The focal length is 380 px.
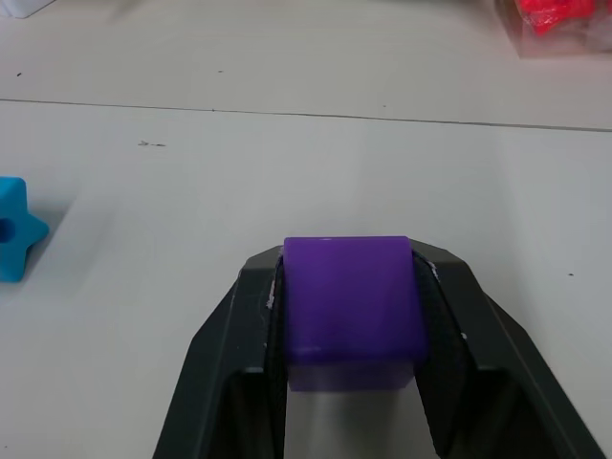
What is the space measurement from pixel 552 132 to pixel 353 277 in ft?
0.36

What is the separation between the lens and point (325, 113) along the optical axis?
15.3cm

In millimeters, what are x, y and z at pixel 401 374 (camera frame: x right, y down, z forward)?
(20, 31, 79)

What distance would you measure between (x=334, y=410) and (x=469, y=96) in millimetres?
132

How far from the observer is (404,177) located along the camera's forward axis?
12.9 centimetres

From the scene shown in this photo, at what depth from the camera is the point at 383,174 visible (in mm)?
130

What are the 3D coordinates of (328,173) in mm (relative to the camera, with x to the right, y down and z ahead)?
(8, -18, 132)

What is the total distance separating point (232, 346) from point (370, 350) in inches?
1.06

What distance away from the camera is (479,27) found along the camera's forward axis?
7.32 inches

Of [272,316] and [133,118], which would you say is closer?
[272,316]

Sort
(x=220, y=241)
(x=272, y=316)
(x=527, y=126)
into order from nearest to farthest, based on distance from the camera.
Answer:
(x=272, y=316) → (x=220, y=241) → (x=527, y=126)

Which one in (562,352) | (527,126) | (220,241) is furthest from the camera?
(527,126)

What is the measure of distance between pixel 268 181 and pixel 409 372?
0.08 meters

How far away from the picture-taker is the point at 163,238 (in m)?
0.12

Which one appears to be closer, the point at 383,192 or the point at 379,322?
the point at 379,322

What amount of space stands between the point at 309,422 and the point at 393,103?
0.402 feet

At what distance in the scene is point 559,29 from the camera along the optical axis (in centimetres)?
16.8

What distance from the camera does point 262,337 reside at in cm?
6.0

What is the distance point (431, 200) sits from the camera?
122mm

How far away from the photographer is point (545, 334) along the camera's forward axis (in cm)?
9.3

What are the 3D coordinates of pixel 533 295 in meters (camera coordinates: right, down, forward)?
(0.061, 0.019, 0.101)

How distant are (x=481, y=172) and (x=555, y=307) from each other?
0.05 metres

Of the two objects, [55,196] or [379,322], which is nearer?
[379,322]
